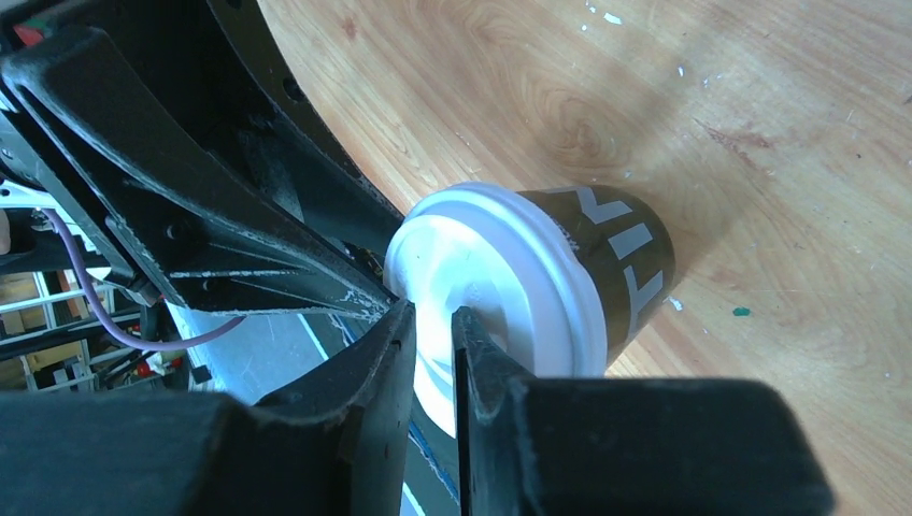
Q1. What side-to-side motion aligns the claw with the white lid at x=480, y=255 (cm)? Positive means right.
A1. 1.4

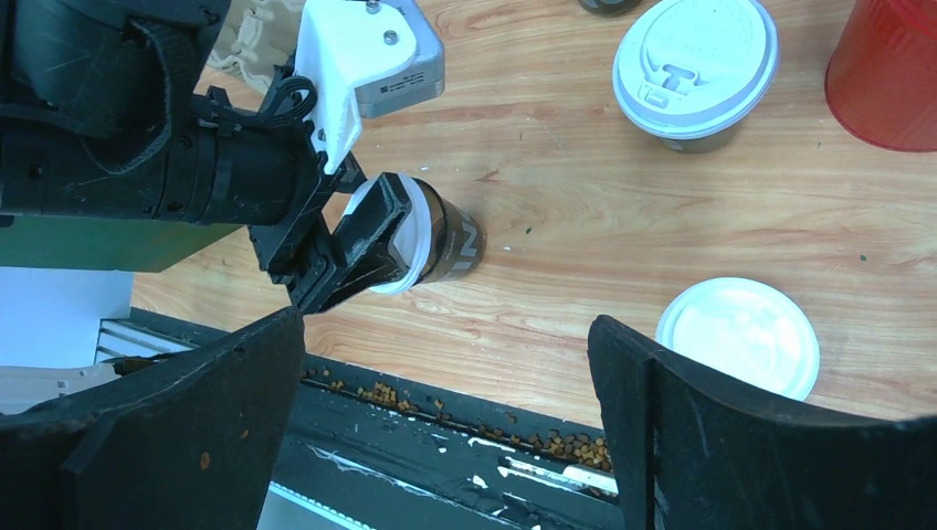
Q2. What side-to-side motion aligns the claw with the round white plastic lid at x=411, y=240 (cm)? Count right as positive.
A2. -3.0

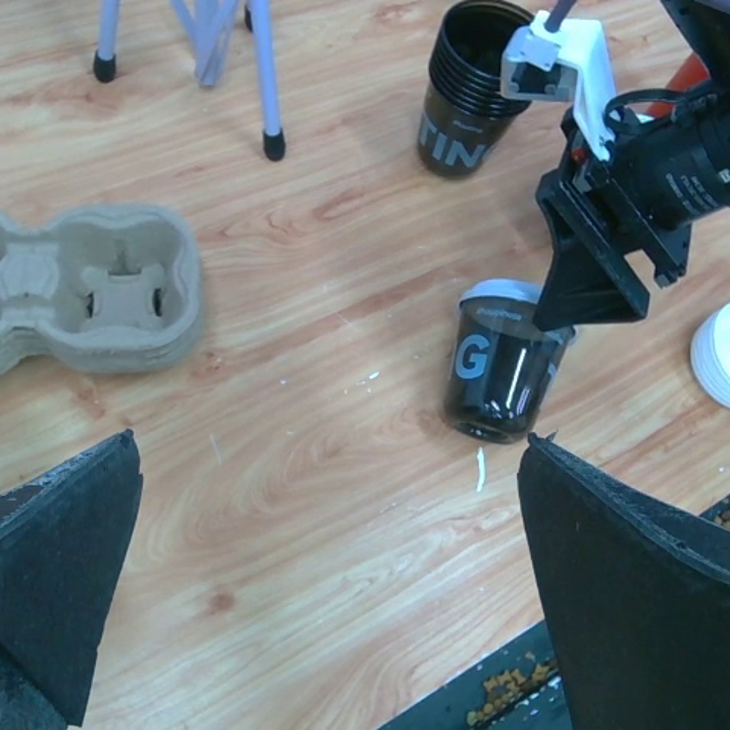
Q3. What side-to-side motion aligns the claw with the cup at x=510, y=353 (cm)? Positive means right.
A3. 11.9

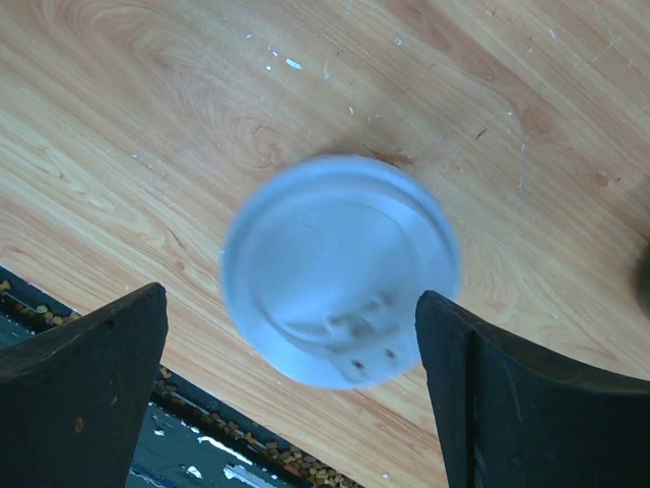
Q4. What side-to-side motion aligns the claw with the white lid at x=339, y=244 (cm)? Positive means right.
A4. 1.7

